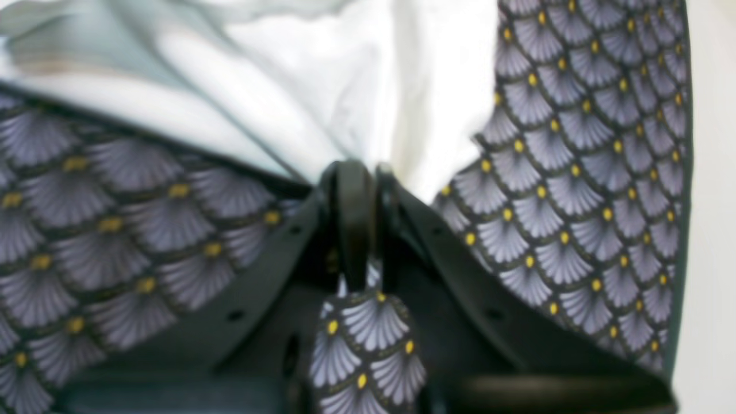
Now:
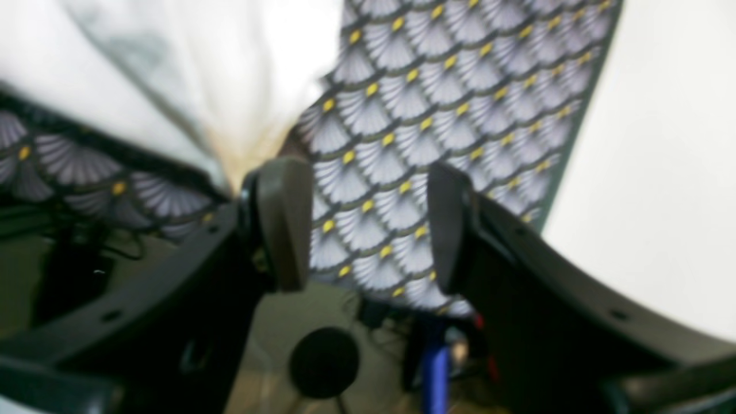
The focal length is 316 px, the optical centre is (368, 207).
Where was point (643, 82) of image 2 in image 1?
[730, 271]
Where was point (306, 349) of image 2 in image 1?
out of view
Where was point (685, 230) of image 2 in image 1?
out of view
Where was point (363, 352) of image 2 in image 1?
out of view
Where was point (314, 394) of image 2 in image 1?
out of view
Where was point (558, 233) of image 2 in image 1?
out of view
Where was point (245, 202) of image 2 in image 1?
on the gripper
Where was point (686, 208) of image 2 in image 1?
out of view
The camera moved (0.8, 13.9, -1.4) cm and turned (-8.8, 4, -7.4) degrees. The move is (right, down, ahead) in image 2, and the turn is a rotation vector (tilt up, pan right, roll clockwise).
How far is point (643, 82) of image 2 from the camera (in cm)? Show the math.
In image 1: (730, 271)
Lens distortion: too large to triangulate
Estimated depth ≈ 24.5 cm
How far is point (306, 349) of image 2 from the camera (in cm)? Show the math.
In image 1: out of view, so can't triangulate
Estimated depth ≈ 89.7 cm
